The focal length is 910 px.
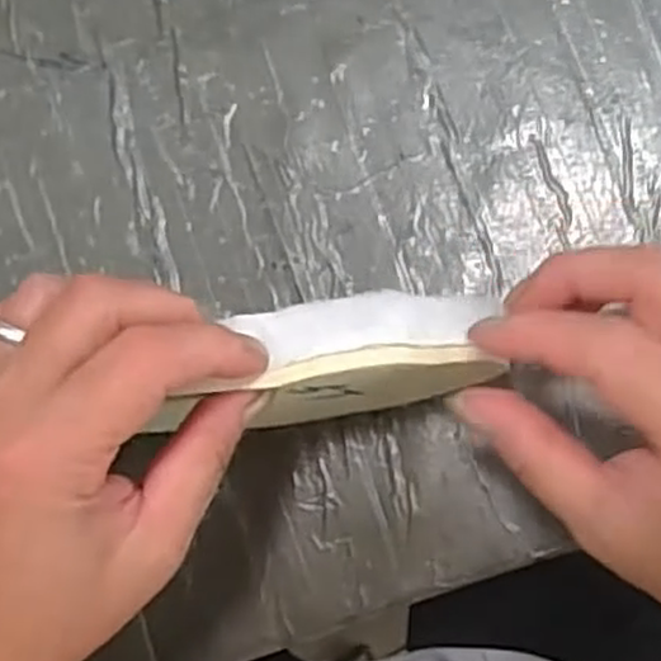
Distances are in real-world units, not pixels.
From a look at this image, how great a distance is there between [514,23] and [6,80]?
0.219 meters

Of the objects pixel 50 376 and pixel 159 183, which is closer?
pixel 50 376

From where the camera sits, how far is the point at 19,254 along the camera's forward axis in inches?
15.83

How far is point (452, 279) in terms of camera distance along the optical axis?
36.4cm

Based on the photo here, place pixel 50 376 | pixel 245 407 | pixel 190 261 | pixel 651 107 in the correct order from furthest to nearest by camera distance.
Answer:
pixel 190 261, pixel 651 107, pixel 245 407, pixel 50 376

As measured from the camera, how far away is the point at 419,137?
0.373 metres

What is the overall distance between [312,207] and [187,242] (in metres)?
0.054

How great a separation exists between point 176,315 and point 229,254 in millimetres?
112

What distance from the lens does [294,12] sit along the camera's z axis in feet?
1.272

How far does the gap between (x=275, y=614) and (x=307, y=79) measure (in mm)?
217

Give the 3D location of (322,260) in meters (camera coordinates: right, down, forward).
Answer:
(-0.002, -0.029, 0.377)

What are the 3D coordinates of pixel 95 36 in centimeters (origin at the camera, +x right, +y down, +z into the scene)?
(-10.0, -12.7, 40.4)

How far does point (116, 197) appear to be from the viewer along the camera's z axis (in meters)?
0.397

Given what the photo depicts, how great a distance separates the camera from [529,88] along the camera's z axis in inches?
14.32

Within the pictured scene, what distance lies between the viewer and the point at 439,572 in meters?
0.355

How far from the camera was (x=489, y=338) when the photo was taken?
26.1 cm

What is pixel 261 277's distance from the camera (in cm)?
38.0

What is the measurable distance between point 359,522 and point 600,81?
20.2 centimetres

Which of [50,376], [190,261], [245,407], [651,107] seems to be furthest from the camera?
[190,261]

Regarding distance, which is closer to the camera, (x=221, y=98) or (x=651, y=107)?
(x=651, y=107)

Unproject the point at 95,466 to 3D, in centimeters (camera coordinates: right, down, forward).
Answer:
(-6.0, 3.5, 24.8)

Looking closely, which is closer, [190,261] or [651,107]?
[651,107]

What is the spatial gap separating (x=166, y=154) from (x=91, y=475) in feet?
0.602
